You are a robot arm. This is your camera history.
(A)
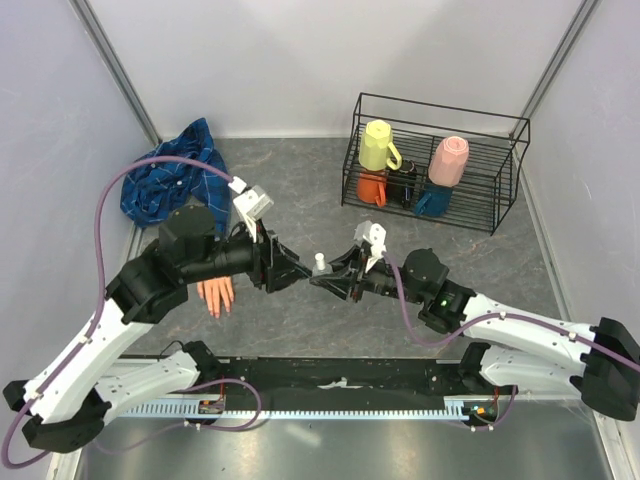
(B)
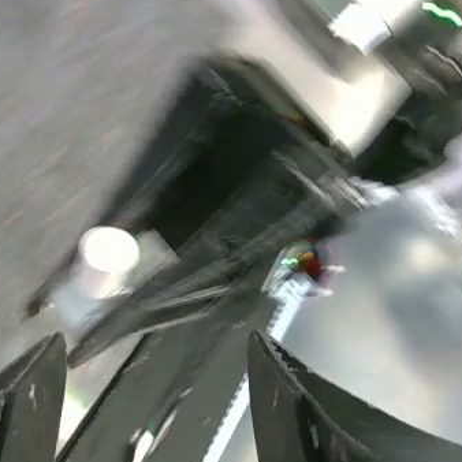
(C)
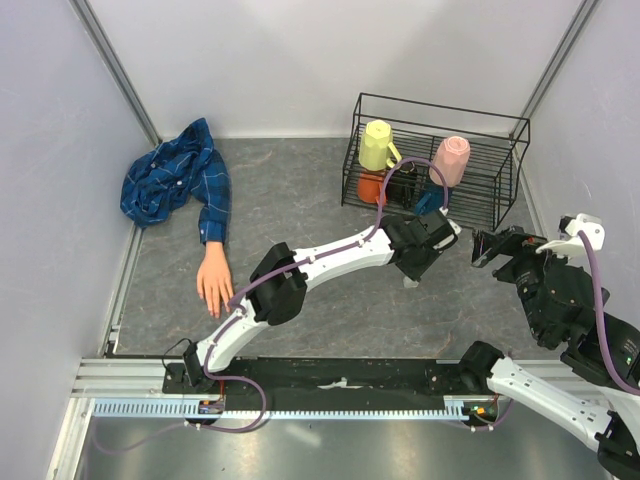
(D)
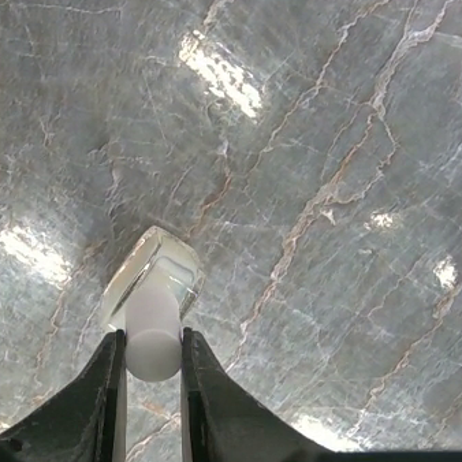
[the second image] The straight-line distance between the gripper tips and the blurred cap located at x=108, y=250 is 38 mm.
